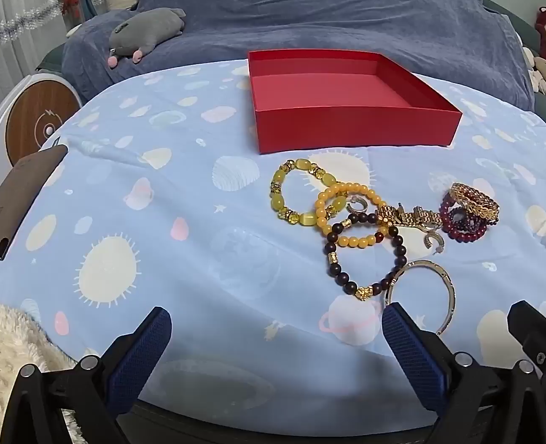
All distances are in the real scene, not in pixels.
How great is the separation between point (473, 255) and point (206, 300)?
0.696 ft

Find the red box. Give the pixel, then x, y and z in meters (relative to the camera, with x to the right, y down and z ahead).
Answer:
[359, 125], at (0.084, -0.096, 0.234)

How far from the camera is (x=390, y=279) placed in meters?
0.162

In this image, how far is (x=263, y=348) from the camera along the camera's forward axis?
0.454ft

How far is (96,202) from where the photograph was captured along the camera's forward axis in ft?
0.750

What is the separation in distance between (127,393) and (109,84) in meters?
1.220

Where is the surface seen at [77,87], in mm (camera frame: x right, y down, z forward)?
(-901, -630, 826)

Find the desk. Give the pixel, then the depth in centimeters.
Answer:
(198,218), 20.5 centimeters

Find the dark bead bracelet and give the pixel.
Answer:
(363, 258)

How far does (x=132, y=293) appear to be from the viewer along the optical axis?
164mm

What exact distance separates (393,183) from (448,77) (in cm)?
95.3

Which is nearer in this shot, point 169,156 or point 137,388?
point 137,388

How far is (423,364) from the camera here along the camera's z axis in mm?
66

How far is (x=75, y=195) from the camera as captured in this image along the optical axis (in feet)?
0.794

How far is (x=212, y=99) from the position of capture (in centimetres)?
35.5

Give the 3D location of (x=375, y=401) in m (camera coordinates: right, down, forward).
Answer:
(0.058, 0.100, 0.112)

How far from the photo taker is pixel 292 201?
214 millimetres

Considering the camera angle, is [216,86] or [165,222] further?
[216,86]

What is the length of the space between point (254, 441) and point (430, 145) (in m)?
0.331

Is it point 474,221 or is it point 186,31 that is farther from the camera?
point 186,31
